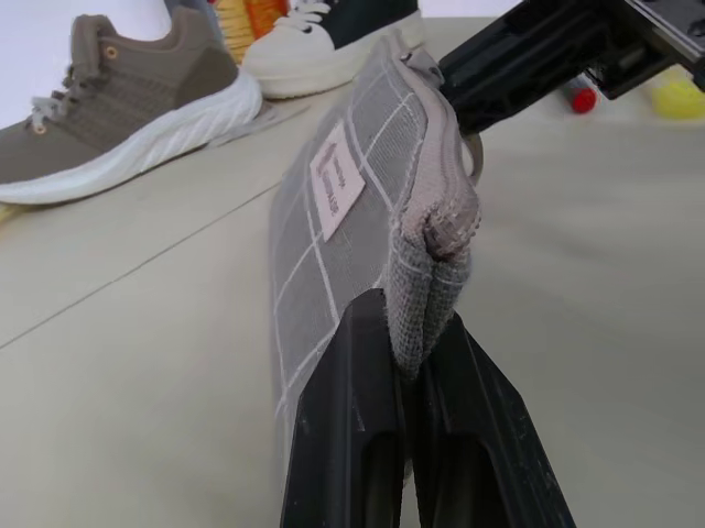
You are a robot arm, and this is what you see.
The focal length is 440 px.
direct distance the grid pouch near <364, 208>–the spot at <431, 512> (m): 0.089
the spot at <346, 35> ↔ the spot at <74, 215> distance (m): 0.334
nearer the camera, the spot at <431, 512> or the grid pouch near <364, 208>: spot at <431, 512>
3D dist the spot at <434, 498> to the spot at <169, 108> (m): 0.395
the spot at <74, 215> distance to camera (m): 0.348
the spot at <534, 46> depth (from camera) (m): 0.133
